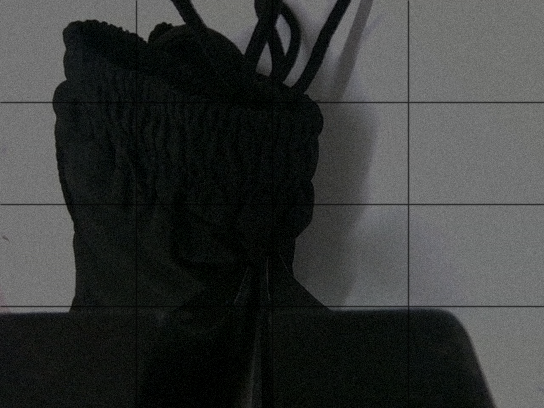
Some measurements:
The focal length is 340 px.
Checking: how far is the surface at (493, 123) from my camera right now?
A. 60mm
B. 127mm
B
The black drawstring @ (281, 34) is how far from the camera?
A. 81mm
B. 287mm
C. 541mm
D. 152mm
D
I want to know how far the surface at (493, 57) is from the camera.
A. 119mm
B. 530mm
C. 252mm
A
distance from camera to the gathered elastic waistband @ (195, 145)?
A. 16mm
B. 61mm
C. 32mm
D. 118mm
D
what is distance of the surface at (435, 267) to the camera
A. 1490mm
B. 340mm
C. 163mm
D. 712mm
C
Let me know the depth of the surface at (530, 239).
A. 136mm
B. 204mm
A
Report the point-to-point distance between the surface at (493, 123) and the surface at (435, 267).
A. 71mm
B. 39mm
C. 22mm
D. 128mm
A
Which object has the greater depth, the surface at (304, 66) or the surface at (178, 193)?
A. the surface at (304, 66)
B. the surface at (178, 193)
A
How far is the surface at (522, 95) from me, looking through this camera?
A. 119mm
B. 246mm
A
